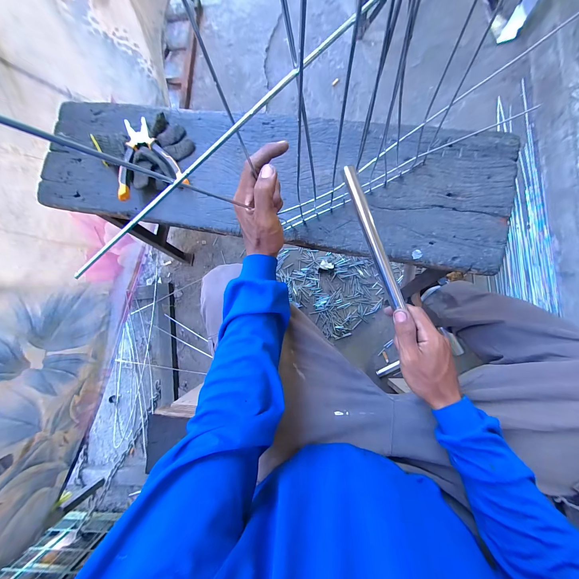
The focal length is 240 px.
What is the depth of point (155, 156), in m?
0.475
